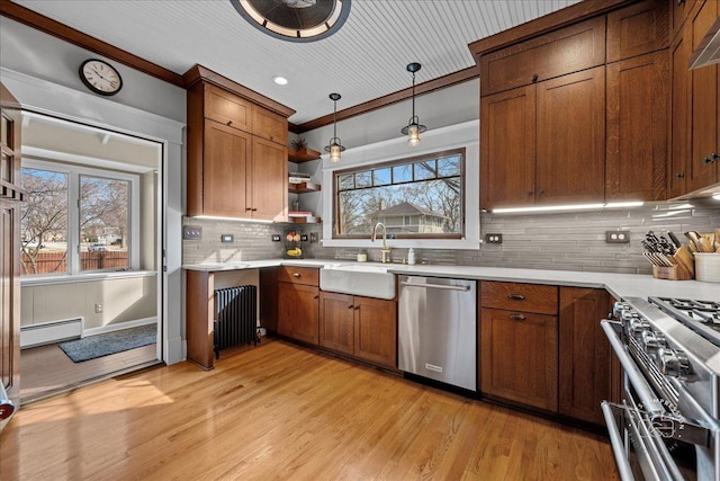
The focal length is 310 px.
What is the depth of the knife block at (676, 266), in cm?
181.3
